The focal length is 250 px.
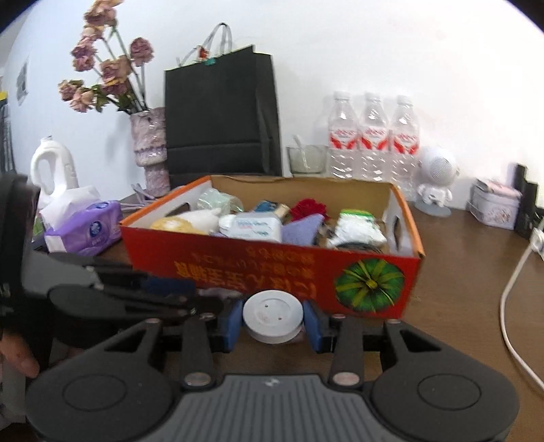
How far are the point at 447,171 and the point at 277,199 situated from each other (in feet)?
1.08

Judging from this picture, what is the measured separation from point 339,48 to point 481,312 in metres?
0.54

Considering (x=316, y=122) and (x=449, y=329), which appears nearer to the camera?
(x=449, y=329)

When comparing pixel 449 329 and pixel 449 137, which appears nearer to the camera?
pixel 449 329

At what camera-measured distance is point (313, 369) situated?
0.573 feet

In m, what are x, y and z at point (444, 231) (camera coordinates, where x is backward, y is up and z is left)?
(-0.362, 0.023, -0.294)

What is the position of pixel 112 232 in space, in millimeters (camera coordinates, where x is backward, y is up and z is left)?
(-377, 22, 281)

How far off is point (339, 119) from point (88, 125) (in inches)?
39.77

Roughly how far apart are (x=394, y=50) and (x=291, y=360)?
1.876 ft

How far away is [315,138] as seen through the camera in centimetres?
52.2

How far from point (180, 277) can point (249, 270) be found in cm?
9.5

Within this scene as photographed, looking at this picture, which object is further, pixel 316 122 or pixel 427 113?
pixel 316 122

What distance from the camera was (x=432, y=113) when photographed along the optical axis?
1.290 ft

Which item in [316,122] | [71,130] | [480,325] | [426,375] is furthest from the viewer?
[71,130]

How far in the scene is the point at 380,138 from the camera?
423 mm

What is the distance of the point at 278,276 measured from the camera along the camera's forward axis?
22.2 centimetres

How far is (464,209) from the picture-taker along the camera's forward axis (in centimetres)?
45.2

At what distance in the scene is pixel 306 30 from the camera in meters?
0.40

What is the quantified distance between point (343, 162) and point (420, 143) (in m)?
0.18

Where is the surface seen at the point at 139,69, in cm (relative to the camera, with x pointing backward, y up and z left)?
(-46.0, 44.8, 34.1)

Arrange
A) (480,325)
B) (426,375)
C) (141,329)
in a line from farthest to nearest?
(480,325)
(141,329)
(426,375)

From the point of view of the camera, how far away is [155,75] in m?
0.57

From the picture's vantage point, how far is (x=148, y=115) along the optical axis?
513 mm
